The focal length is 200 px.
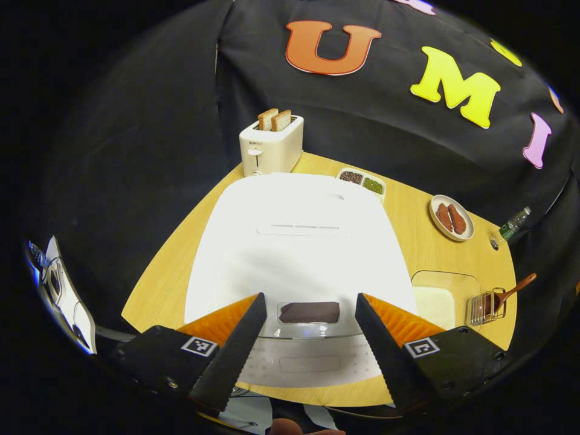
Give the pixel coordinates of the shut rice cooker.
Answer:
(295, 242)

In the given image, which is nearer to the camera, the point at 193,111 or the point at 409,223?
the point at 409,223

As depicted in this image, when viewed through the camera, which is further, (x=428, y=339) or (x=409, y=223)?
(x=409, y=223)

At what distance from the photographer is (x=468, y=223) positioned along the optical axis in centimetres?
42.3

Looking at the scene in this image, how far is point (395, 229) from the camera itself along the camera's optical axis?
430 millimetres

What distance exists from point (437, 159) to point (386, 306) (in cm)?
67.8

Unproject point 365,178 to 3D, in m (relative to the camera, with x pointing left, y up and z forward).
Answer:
(-0.227, 0.137, 0.542)

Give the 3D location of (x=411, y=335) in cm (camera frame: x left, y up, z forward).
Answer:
(-6.4, -7.6, 7.2)

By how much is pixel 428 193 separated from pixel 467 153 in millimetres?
256

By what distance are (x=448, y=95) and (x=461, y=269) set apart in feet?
2.04

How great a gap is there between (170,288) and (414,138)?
0.83 metres

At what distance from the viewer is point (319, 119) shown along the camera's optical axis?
23.10 inches

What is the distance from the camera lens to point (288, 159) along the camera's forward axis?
47.9 cm

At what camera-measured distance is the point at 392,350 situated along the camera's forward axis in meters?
0.07

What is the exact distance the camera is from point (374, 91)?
449mm

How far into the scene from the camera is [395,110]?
0.47 metres

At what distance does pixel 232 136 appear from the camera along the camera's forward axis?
0.75 meters
